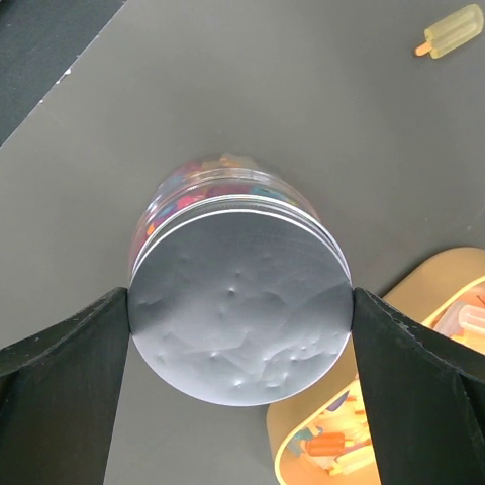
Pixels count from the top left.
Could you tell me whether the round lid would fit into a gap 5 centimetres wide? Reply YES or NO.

NO.

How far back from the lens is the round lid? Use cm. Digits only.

13.4

